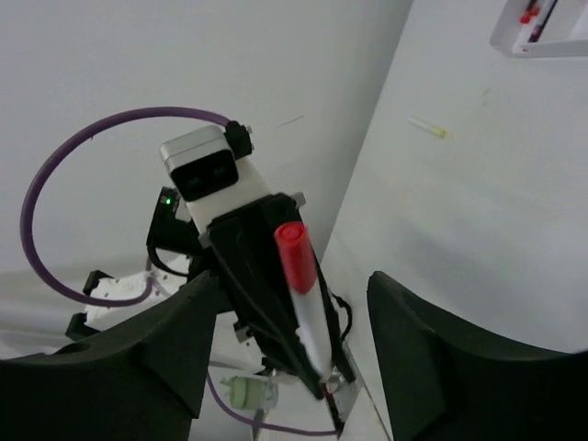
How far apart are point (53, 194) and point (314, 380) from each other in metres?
0.872

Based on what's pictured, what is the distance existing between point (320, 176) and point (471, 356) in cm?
87.5

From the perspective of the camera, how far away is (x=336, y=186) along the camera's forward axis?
3.093 ft

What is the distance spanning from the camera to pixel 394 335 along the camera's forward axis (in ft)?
0.358

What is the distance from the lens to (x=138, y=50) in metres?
0.757

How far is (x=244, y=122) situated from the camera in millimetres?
848

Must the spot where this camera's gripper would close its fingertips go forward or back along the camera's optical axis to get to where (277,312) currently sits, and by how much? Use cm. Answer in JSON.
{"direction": "forward", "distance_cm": 7.1}

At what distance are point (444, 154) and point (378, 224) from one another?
0.616 feet

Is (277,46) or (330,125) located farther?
(330,125)

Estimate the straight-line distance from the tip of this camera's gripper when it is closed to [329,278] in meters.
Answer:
0.709

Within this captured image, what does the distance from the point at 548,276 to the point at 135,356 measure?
377 mm

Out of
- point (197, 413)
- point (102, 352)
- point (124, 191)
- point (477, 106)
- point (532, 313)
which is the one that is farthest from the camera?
point (124, 191)

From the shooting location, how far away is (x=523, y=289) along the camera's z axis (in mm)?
359

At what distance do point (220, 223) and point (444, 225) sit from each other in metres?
0.361

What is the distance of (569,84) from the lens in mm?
361

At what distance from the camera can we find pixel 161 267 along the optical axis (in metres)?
0.374

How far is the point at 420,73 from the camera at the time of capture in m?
0.654

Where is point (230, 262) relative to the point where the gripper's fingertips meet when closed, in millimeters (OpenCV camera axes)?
(-42, 2, 81)

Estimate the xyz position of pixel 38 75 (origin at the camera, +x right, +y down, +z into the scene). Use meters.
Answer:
(-0.548, -0.312, 0.746)

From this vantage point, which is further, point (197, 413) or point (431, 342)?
point (197, 413)

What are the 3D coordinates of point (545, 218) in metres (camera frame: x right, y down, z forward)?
(0.242, -0.007, 0.354)

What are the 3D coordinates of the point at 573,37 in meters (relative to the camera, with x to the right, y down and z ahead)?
(0.277, -0.190, 0.363)

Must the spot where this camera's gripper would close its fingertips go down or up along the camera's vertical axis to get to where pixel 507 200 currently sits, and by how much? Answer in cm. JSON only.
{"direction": "up", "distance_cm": 4.9}

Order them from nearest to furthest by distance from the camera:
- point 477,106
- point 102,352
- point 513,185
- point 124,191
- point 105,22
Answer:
point 102,352
point 513,185
point 477,106
point 105,22
point 124,191

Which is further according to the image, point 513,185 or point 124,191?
point 124,191

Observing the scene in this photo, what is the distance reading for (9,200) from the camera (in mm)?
827

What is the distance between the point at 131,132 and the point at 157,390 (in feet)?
2.749
